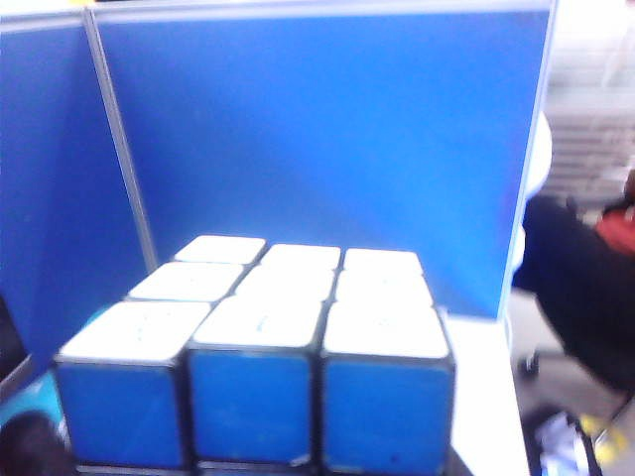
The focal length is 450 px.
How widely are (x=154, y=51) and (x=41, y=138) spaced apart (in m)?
0.186

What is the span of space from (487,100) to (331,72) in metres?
0.197

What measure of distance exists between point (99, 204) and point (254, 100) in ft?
0.929

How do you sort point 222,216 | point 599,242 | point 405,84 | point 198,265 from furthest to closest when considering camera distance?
point 599,242 → point 222,216 → point 405,84 → point 198,265

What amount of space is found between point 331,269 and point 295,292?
0.016 metres

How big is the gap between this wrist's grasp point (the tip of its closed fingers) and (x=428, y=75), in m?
0.536

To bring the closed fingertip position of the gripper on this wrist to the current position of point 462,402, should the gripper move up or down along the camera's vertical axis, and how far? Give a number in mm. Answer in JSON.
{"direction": "down", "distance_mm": 167}

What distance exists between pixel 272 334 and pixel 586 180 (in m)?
2.083

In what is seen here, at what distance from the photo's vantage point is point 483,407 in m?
0.563

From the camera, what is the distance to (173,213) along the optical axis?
2.439ft

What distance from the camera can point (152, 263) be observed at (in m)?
0.806

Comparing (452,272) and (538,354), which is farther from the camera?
(538,354)

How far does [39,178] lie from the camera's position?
1.850ft

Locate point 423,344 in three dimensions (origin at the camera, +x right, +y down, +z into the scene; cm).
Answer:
(1.5, 1.6, 7.0)

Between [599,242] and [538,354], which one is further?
[538,354]

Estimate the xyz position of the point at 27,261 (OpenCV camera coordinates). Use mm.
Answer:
(-368, 27, 557)

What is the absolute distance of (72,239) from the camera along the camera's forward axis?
2.066 ft

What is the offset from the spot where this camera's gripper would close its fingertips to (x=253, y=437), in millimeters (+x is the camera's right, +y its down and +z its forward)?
(-2, -7, -24)

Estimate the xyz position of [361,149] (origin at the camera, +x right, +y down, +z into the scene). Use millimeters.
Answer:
(49, -124, 620)

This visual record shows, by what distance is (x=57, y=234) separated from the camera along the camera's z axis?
60.2 cm

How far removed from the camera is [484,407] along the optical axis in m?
0.563

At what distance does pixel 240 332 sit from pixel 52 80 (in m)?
0.635

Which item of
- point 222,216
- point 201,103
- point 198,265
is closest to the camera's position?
point 198,265

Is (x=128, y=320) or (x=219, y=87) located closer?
(x=128, y=320)

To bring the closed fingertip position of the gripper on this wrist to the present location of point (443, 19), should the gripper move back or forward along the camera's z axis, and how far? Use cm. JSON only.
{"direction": "forward", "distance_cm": 42.8}

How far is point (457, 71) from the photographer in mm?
547

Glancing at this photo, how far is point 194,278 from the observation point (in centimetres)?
9.7
